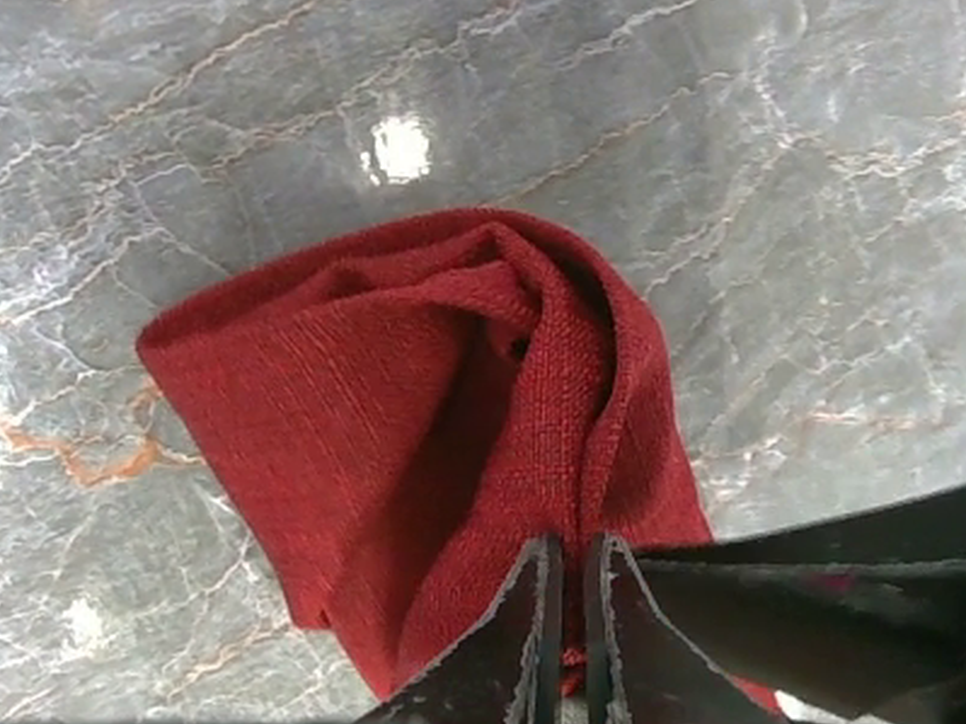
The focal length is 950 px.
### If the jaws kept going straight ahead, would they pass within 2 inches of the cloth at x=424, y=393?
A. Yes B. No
A

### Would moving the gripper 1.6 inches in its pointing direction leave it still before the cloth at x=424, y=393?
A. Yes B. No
B

